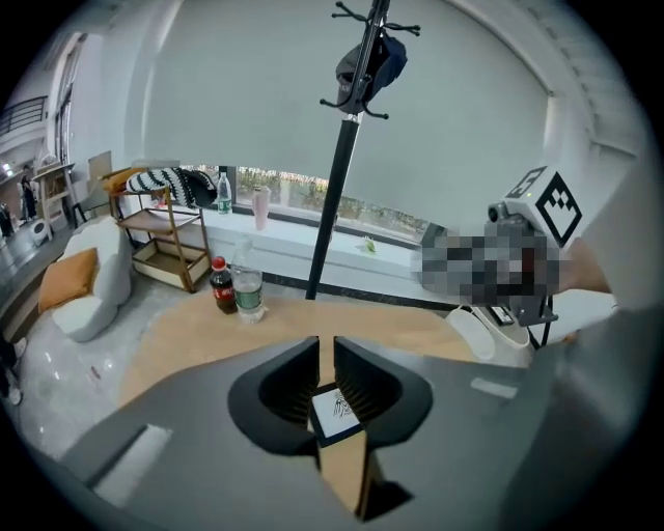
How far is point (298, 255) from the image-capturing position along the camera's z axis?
0.985 metres

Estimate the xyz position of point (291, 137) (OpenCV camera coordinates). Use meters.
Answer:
(-0.232, -0.751, 0.774)

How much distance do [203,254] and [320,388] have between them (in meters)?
1.149

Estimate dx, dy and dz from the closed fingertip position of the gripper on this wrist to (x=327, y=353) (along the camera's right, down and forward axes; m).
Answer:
(-0.014, 0.167, 0.240)

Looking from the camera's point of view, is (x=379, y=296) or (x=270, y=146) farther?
(x=379, y=296)

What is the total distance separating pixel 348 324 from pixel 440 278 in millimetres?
343

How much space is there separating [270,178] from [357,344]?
4.180ft

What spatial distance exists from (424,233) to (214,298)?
59.07 inches

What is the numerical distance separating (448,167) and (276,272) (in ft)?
4.631

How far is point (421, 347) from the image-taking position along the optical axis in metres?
0.403

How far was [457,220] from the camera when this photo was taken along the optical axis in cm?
101.3

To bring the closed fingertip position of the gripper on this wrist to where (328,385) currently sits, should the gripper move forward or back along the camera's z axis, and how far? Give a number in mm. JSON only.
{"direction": "forward", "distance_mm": 167}

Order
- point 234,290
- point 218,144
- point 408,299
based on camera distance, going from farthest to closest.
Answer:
point 408,299 → point 218,144 → point 234,290

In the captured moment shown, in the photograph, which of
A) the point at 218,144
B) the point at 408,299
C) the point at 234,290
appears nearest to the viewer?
the point at 234,290

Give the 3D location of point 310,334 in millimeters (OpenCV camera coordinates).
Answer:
(-50, 186, 382)

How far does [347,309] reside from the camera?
1.579ft

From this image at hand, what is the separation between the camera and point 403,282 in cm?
110.0

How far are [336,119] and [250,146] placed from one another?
1.820 ft

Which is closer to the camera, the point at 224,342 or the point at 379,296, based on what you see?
the point at 224,342

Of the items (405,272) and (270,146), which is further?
(405,272)

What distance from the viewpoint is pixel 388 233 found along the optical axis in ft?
4.110

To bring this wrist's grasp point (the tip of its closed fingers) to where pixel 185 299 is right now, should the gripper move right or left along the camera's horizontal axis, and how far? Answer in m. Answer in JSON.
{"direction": "left", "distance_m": 0.436}

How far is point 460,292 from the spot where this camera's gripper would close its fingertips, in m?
0.127

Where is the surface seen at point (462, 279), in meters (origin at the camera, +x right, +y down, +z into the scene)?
(0.126, 0.016, 0.123)

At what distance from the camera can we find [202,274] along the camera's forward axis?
95.2 cm

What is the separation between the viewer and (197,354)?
25.9 centimetres

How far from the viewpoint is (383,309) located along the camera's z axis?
0.510 meters
